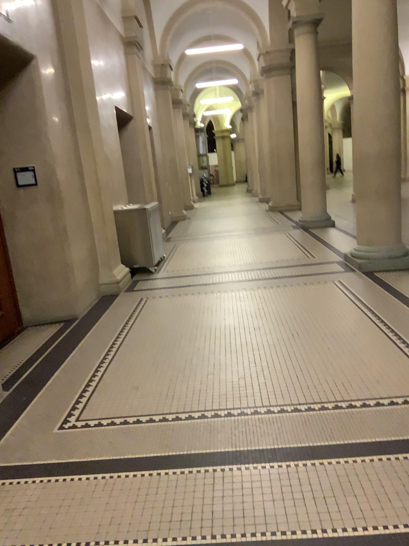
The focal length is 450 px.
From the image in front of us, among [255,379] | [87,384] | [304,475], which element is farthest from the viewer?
[87,384]

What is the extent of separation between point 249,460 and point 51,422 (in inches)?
50.1

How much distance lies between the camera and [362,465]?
2.10 meters

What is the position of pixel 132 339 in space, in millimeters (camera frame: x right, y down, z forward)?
(-633, 637, 3996)

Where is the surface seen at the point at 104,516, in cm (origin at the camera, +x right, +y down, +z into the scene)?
(-43, 109, 197)

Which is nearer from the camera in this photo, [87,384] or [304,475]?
[304,475]

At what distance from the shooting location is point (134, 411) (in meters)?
2.78

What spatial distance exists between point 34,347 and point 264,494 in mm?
2774

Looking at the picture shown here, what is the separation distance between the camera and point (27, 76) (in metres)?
4.49

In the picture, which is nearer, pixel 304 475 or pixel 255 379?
pixel 304 475

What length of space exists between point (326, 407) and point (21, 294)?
3537 millimetres

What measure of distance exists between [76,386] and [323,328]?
2012 mm

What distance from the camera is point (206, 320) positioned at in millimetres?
4262

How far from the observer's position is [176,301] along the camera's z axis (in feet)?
16.3

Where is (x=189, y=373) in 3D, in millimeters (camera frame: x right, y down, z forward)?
(-99, 753, 3205)

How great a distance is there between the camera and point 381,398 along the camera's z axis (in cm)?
262

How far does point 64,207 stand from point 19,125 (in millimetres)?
918

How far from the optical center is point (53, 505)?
2.06 m

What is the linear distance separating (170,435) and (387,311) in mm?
2391

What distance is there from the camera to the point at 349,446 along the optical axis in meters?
2.24

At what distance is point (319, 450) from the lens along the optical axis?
224cm

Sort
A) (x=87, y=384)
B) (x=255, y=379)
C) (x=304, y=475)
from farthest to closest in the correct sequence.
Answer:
(x=87, y=384) → (x=255, y=379) → (x=304, y=475)
